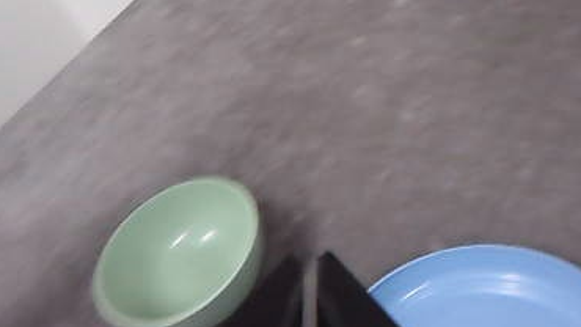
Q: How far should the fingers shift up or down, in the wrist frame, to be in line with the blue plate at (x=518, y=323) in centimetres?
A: Looking through the wrist camera, the vertical separation between the gripper's forward line and the blue plate is 21.9 centimetres down.
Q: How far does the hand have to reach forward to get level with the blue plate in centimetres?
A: Looking down the gripper's axis, the fingertips are behind the blue plate by 26.7 centimetres.
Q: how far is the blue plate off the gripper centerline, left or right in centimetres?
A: I need to move sideways to line up with the blue plate, and the move is 13.5 centimetres right.
